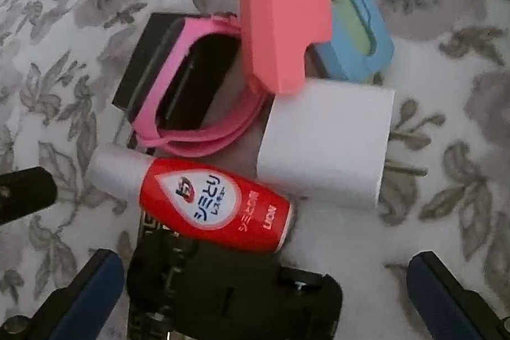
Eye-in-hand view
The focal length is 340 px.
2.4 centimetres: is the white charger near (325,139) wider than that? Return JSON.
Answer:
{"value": true}
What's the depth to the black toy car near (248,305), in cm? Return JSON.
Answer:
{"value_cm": 10.2}
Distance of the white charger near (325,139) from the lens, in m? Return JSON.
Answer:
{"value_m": 0.111}
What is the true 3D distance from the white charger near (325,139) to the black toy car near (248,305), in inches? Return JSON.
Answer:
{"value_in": 2.3}
